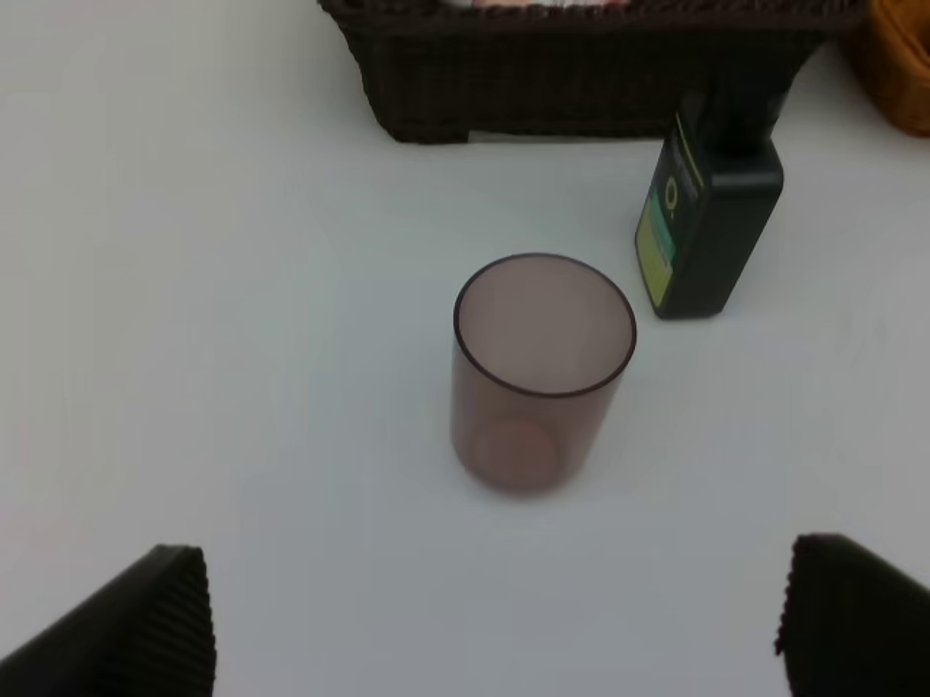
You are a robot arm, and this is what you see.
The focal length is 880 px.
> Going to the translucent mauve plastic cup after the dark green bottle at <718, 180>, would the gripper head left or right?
left
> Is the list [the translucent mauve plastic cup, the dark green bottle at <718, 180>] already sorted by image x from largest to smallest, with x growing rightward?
no
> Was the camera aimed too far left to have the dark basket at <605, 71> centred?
yes
